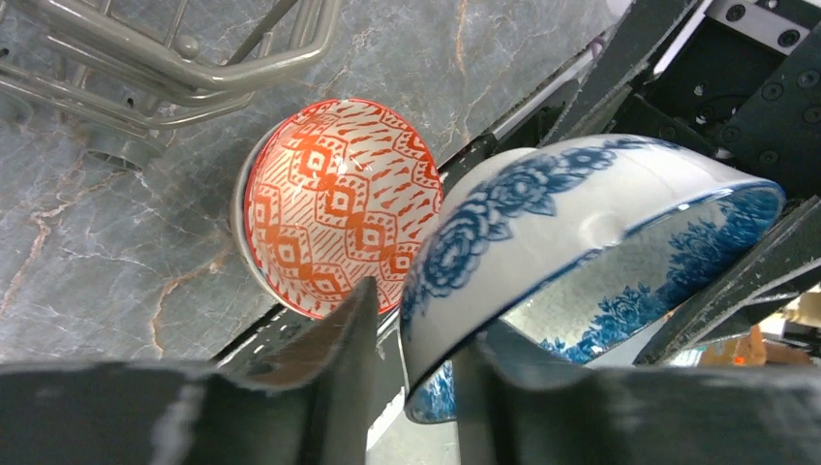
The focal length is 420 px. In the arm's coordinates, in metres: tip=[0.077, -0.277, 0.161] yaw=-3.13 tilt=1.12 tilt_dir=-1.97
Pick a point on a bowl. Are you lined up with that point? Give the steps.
Bowl: pixel (596, 223)
Going straight down, the gripper lands at: (296, 281)
Error right in the picture ≈ -0.017 m, ignoring height (the point only appears right of the landing spot because of the viewpoint)
Error up in the picture ≈ 0.014 m
Picture right, in the arm's axes = (cos(yaw), sin(yaw)) = (cos(-3.13), sin(-3.13)) = (-1.000, -0.012)
Picture up, in the arm's axes = (-sin(yaw), cos(yaw)) = (0.012, -1.000)
Move = error right × picture right + error up × picture up = -0.017 × (-1.000, -0.012) + 0.014 × (0.012, -1.000) = (0.017, -0.014) m
New position = tip + move = (0.077, -0.277) + (0.017, -0.014) = (0.094, -0.291) m
Distance to move = √(0.017² + (-0.014)²) = 0.022 m
Lined up (within 0.02 m)? 0.022 ≥ 0.02, so no
